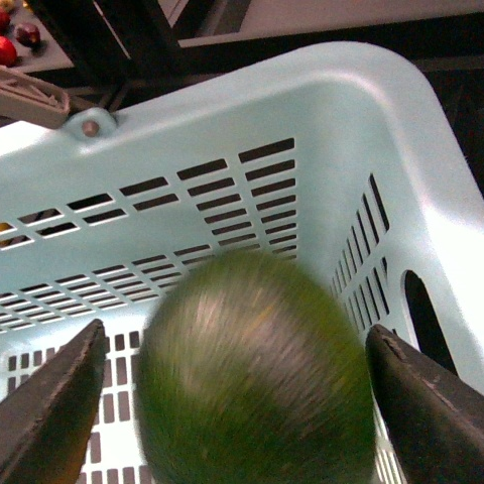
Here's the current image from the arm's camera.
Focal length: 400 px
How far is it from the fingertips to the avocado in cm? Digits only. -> 1.8
